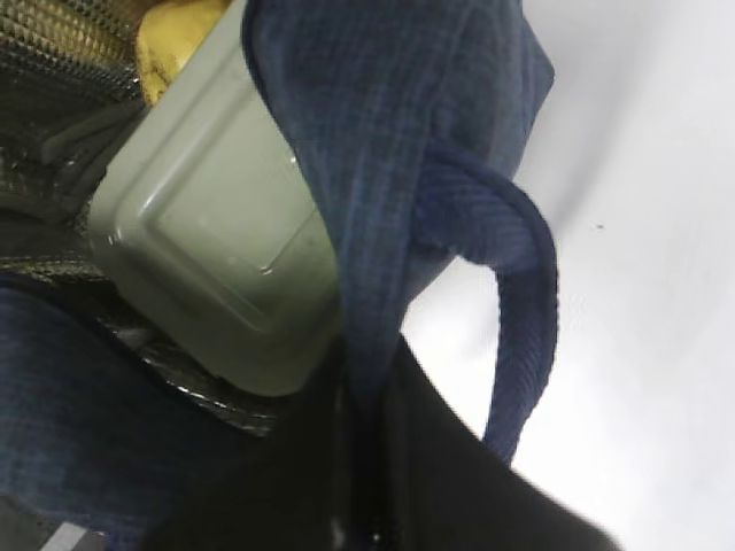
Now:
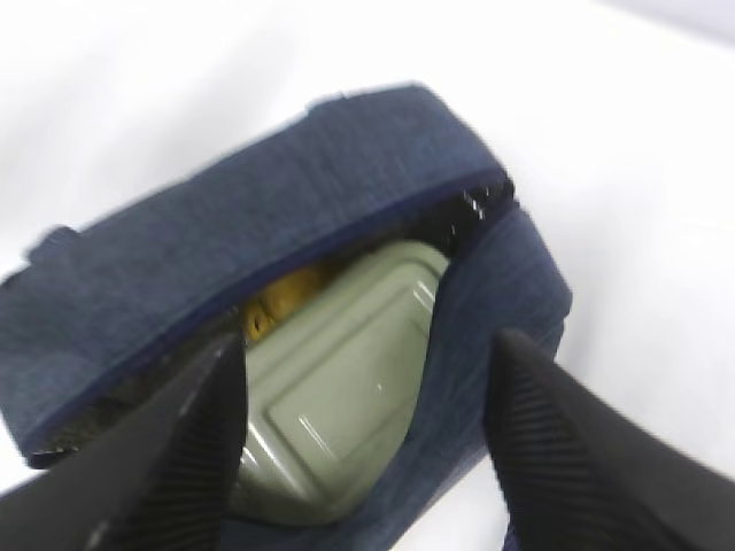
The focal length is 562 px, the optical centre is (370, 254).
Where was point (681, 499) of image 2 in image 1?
on the gripper
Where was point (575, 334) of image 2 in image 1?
[694, 183]
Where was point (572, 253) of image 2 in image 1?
[705, 63]
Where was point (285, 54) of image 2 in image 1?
out of view
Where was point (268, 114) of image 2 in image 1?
out of view
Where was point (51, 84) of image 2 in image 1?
out of view
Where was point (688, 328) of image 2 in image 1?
out of view
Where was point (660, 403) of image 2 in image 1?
out of view
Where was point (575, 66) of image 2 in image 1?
out of view
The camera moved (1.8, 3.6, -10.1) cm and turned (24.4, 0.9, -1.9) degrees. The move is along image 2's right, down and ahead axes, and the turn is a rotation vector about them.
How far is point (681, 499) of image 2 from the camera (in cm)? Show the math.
In image 1: it moves with the camera, so can't triangulate
Depth by eye ~ 6.4 cm
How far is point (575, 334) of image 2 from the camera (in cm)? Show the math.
In image 1: (694, 183)
Lens distortion: small
Without the rotation = (694, 183) rotated by (-24.4, -0.9, 1.9) degrees = (694, 439)
Shift in x = 694 - 575 = 119 px
Pixels from centre = 694 - 370 = 324 px
Depth = (focal length * move right - pixels from centre * move ahead) / shift = (562 * 1.8 - 324 * (-10.1)) / 119 = (1011.6 - (-3272.4)) / 119 = 4284 / 119 = 36.0 cm
